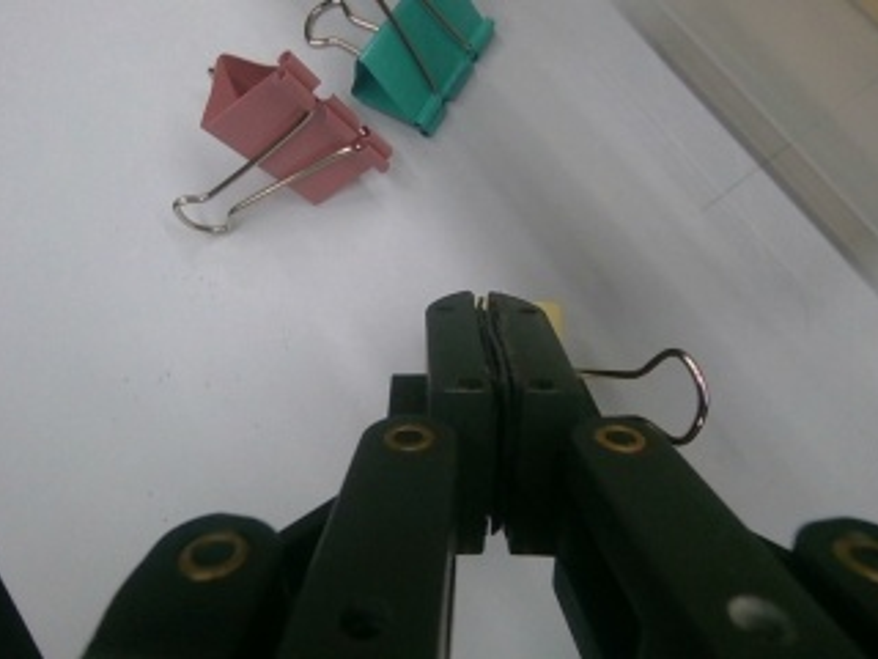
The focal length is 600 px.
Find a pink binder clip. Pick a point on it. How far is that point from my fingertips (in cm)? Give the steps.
Where the fingertips would meet: pixel (479, 364), depth ~ 11.2 cm
Pink binder clip: pixel (294, 130), depth ~ 14.2 cm
Forward = object depth - fingertip depth = 14.2 - 11.2 = 3.0 cm
Right of the fingertips ~ -4.2 cm
Down from the fingertips ~ -5.4 cm
Straight-line distance = sqrt(forward**2 + right**2 + down**2) = sqrt(3.0**2 + (-4.2)**2 + (-5.4)**2) = 7.5 cm
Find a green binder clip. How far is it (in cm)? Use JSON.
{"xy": [426, 42], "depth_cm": 16.8}
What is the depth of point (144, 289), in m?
0.167
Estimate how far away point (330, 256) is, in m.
0.169
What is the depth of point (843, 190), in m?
0.171
